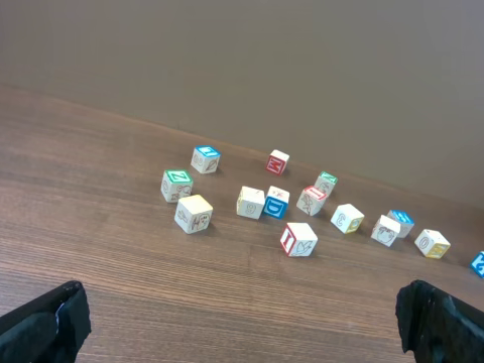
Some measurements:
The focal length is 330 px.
is the pale cube located at x=193, y=216 thinner than 20 mm across
Write 1 for yes and 0 for no.
0

